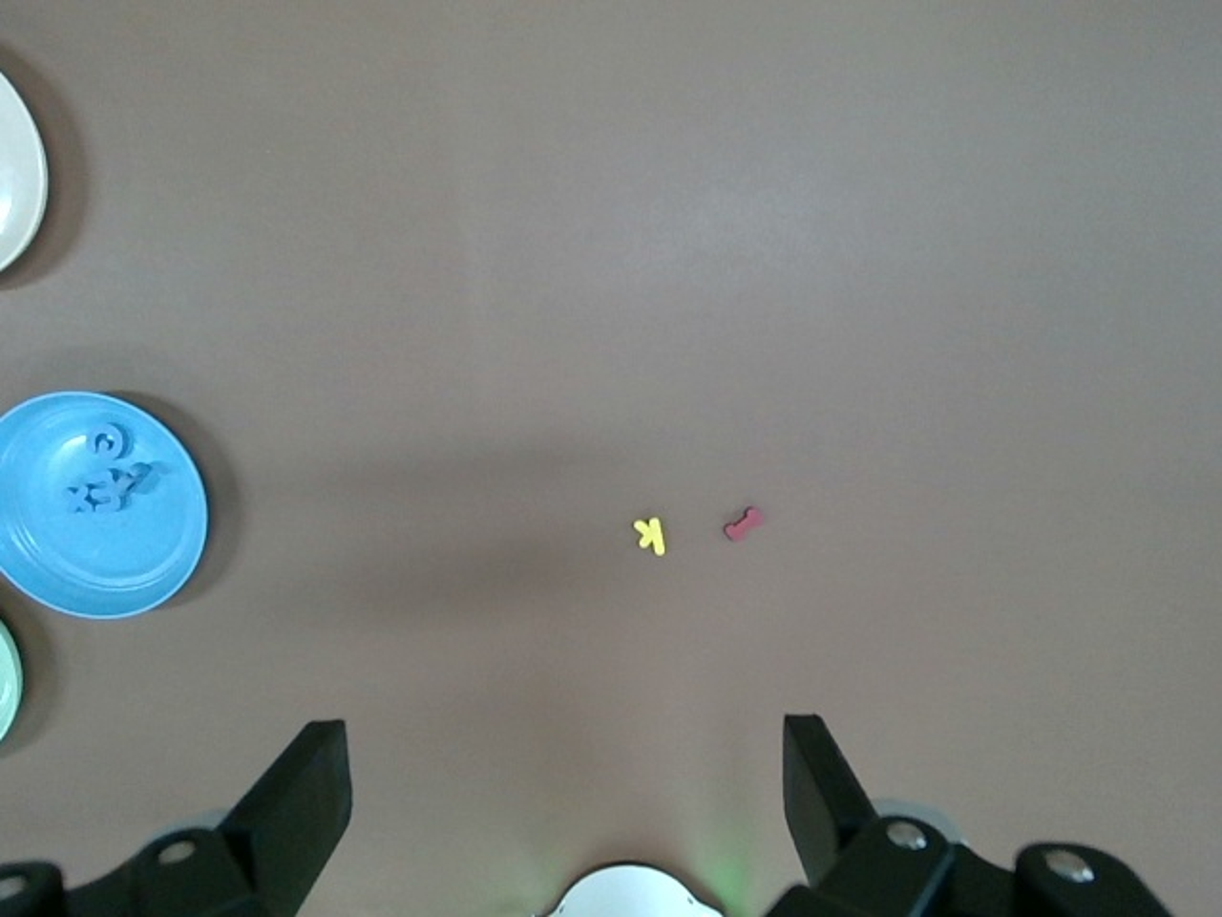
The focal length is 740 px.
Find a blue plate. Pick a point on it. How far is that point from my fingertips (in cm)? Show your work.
Where the fingertips would meet: pixel (566, 730), depth ≈ 16.4 cm
Blue plate: pixel (104, 505), depth ≈ 63.2 cm
Ahead = object depth - fingertip depth = 63.2 - 16.4 = 46.8 cm
Right of the fingertips ≈ -43.0 cm
Down from the fingertips ≈ -2.2 cm
Distance = sqrt(ahead^2 + right^2 + down^2) = sqrt(46.8^2 + (-43.0)^2 + (-2.2)^2) = 63.6 cm
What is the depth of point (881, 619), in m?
0.669
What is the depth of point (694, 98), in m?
0.584
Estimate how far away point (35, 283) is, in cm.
61.0
